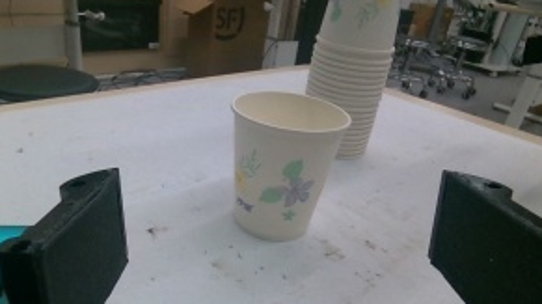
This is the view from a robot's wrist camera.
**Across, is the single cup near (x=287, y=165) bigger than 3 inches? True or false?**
False.

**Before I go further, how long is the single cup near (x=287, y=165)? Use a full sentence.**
Based on the photo, the length of the single cup near (x=287, y=165) is estimated at 3.9 inches.

